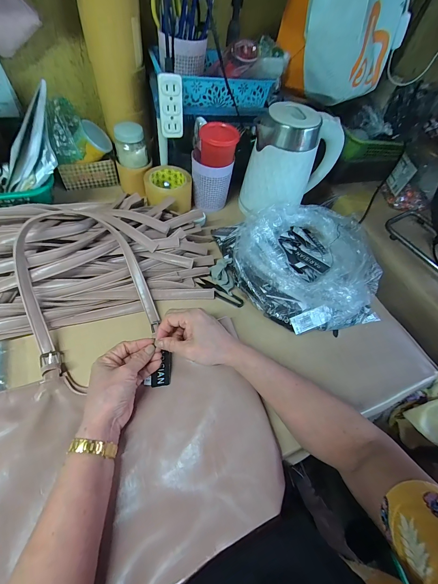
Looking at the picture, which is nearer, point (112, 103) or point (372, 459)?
point (372, 459)

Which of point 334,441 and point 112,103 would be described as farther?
point 112,103

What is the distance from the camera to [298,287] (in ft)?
1.346

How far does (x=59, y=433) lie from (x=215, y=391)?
207 millimetres

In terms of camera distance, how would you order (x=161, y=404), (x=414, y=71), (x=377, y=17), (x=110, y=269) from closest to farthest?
(x=161, y=404), (x=110, y=269), (x=377, y=17), (x=414, y=71)

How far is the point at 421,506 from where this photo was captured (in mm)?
239

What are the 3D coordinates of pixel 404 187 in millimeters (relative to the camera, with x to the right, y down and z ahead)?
(510, -289, 709)

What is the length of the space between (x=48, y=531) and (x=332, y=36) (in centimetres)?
79.6

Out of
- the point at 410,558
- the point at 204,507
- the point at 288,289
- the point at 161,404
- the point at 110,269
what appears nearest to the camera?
the point at 410,558

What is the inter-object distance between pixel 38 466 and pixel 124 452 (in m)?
0.096

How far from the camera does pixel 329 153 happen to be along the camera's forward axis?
573 mm

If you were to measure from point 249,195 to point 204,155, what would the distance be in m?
0.130

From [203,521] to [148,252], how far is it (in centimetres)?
39.6

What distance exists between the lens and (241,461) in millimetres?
330

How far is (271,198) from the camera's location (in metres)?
0.562

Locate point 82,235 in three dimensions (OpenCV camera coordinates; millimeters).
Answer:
(-249, -104, 469)

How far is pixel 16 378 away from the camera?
0.374 meters

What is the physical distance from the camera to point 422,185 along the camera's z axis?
2.351 ft

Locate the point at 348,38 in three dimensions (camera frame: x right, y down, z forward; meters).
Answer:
(0.233, -0.457, 0.464)

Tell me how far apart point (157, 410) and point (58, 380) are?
0.149 m

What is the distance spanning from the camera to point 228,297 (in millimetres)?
493

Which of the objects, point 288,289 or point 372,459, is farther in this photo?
point 288,289

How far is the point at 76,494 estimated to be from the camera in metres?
0.247
